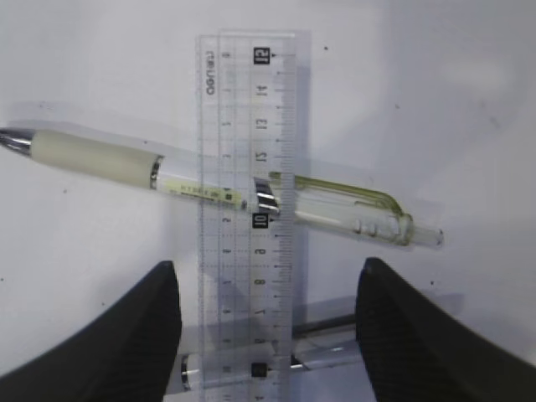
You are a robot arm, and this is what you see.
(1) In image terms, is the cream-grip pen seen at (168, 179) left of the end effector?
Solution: yep
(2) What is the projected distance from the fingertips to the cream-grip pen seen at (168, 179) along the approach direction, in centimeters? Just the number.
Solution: 2.1
